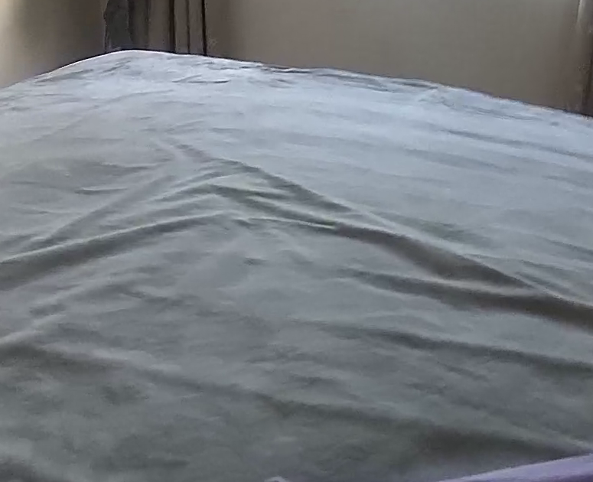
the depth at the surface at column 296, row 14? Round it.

216 cm

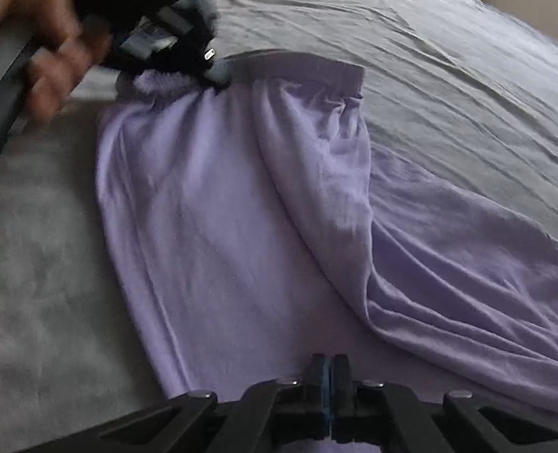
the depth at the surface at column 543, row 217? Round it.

23 cm

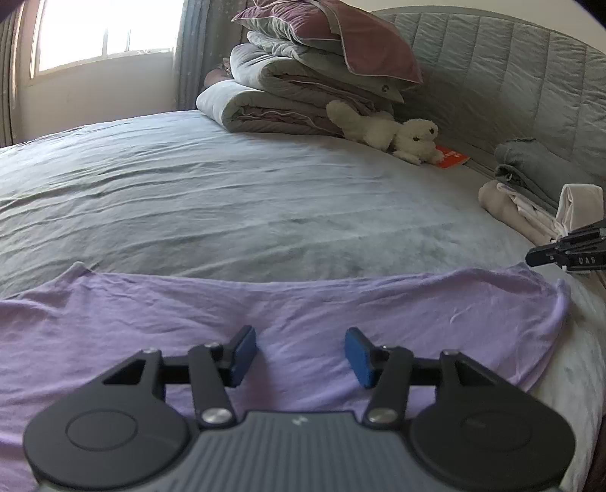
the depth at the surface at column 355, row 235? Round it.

27 cm

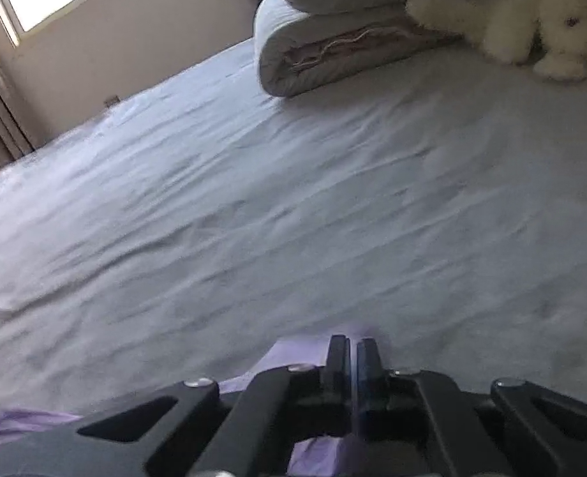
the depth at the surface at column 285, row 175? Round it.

54 cm

